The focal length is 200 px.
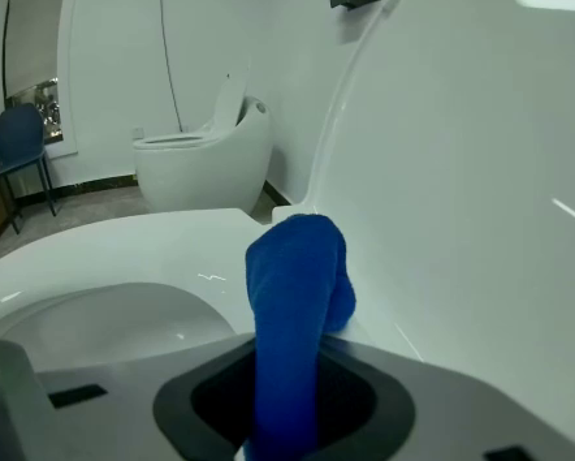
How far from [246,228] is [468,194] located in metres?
0.20

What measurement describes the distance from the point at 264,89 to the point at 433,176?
149.2cm

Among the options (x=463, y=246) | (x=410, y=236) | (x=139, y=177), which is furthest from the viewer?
(x=139, y=177)

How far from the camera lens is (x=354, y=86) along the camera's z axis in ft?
0.64

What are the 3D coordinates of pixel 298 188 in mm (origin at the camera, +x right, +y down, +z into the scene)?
(59, -224, 1027)

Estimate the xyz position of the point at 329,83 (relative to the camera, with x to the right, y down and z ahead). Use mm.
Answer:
(166, -584, 674)

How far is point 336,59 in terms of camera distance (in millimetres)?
607

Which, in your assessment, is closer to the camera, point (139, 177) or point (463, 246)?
point (463, 246)

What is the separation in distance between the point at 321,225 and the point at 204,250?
13.7cm

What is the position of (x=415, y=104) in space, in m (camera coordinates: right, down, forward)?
(0.111, -0.110, 0.137)

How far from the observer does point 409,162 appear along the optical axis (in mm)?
148

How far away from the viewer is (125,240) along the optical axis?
178 mm

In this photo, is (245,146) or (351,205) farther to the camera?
(245,146)

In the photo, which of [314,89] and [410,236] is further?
[314,89]

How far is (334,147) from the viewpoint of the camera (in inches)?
8.76

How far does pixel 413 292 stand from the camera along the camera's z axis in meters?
0.14

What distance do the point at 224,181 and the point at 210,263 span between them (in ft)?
2.42

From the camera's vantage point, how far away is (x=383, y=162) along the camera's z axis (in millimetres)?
171

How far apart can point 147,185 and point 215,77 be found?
1023 millimetres

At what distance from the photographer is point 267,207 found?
125.7 centimetres

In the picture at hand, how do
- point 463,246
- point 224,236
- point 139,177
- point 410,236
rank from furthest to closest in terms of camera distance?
point 139,177, point 224,236, point 410,236, point 463,246

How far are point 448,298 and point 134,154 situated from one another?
41.41 inches

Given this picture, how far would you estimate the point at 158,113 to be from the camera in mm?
1180
